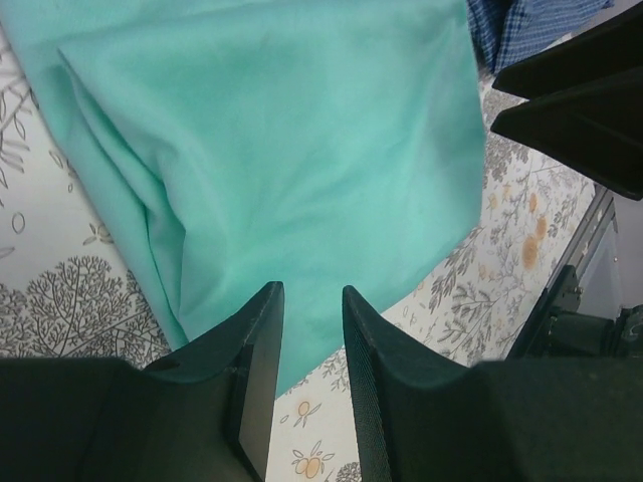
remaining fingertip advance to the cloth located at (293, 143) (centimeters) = 7.7
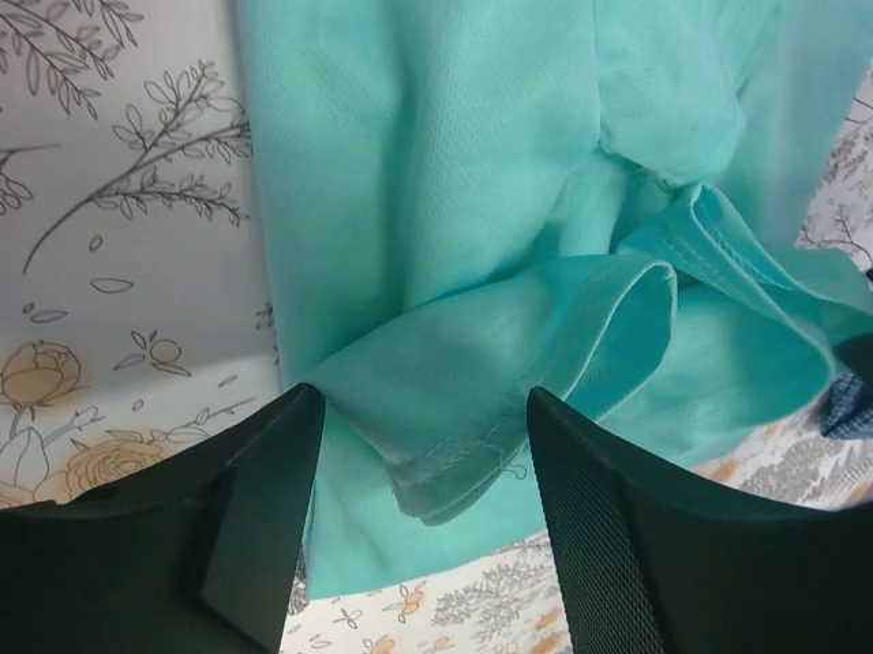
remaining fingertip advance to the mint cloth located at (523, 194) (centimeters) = 4.3
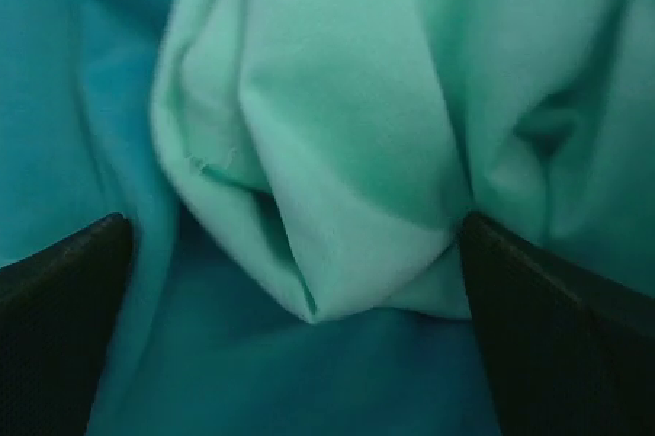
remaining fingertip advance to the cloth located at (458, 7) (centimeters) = 1.7
